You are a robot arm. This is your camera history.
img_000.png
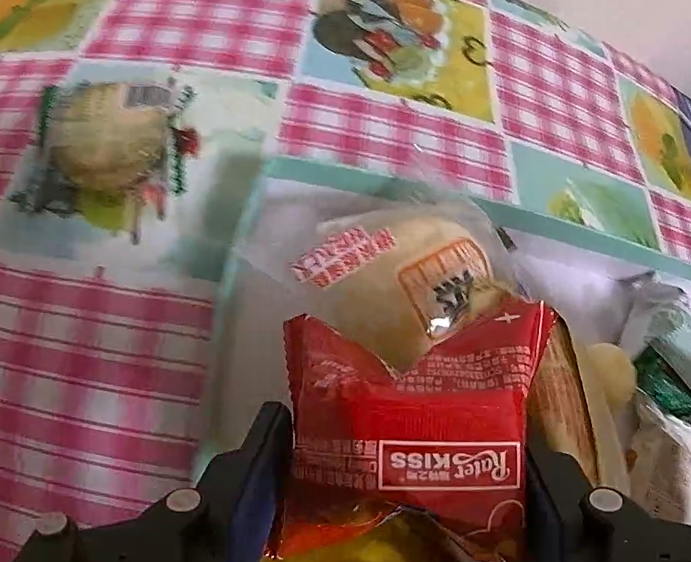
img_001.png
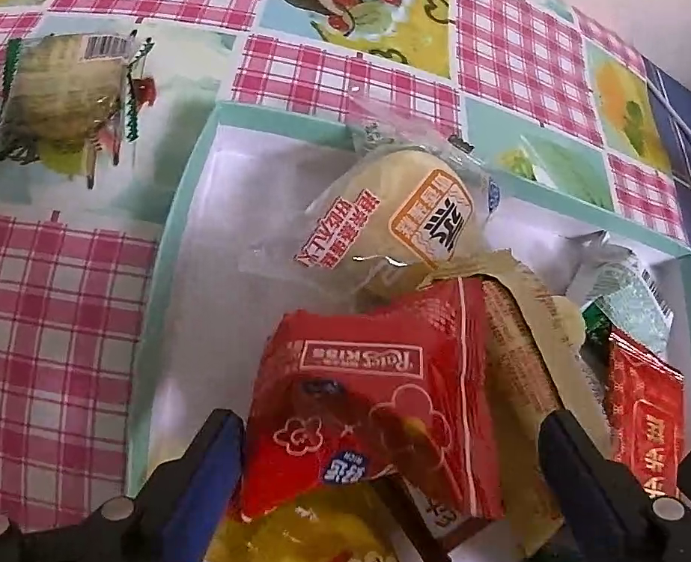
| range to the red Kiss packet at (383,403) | 9.4 cm |
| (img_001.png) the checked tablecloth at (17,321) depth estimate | 14.3 cm |
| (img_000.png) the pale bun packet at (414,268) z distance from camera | 14.3 cm |
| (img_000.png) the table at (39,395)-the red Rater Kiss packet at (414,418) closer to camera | the red Rater Kiss packet |
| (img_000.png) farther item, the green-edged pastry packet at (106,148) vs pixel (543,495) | the green-edged pastry packet at (106,148) |
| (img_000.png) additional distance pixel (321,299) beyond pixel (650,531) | 8.2 cm |
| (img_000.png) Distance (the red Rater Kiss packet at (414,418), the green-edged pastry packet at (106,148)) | 15.4 cm |
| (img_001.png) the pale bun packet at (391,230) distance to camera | 14.6 cm |
